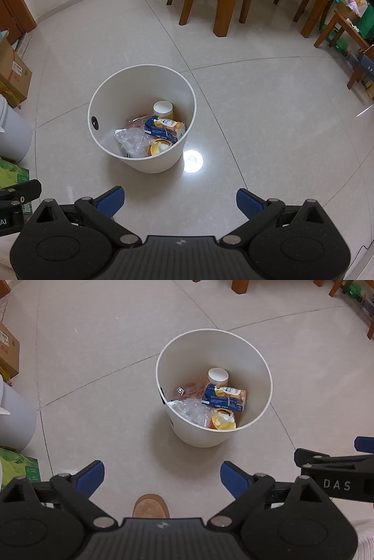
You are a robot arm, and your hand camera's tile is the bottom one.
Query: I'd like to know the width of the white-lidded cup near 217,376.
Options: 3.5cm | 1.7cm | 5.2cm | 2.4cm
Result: 5.2cm
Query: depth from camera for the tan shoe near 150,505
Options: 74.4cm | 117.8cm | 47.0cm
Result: 47.0cm
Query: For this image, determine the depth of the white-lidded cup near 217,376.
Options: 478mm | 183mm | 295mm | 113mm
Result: 478mm
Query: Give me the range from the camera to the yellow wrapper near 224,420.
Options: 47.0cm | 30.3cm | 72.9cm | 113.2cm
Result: 47.0cm
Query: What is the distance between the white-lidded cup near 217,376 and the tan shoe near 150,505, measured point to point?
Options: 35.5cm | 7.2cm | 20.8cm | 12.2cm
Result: 35.5cm
